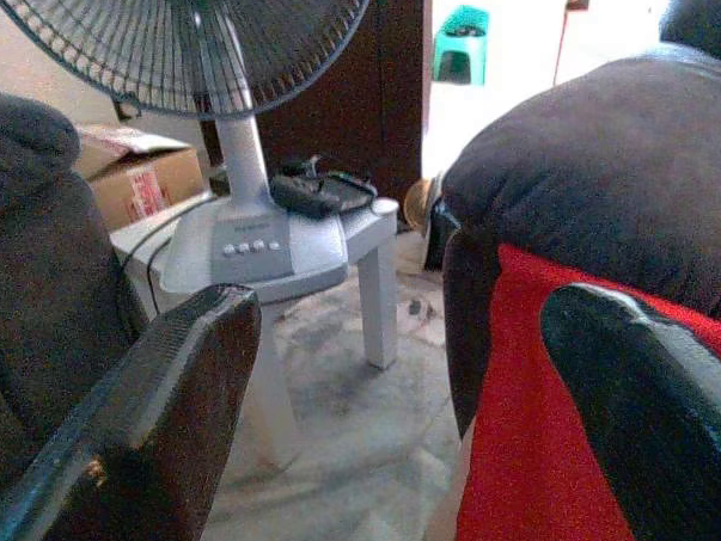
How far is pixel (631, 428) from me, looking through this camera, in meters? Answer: 0.071m
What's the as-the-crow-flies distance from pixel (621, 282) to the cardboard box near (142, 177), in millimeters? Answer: 787mm
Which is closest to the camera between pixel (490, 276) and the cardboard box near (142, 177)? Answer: pixel (490, 276)
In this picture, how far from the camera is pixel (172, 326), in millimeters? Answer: 75mm
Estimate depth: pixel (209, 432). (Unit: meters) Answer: 0.073m
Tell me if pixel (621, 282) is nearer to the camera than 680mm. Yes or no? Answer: yes
